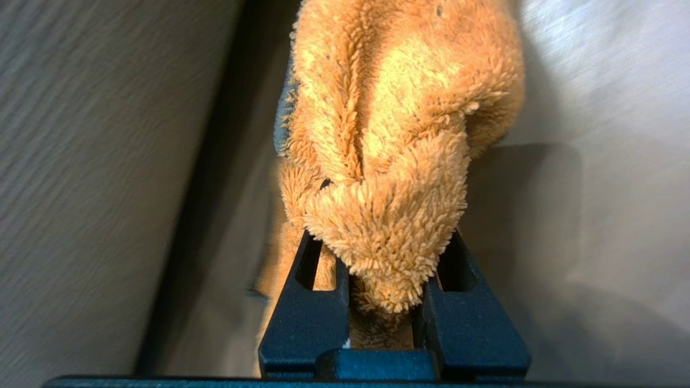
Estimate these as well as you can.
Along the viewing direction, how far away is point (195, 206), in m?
0.205
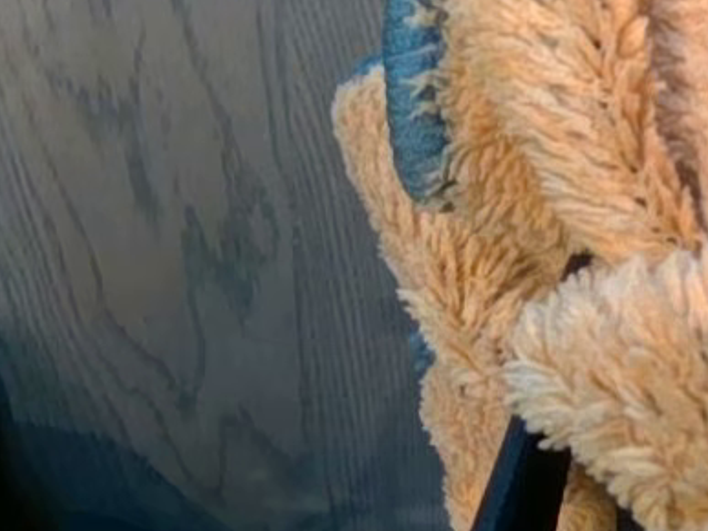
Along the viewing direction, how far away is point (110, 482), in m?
0.534
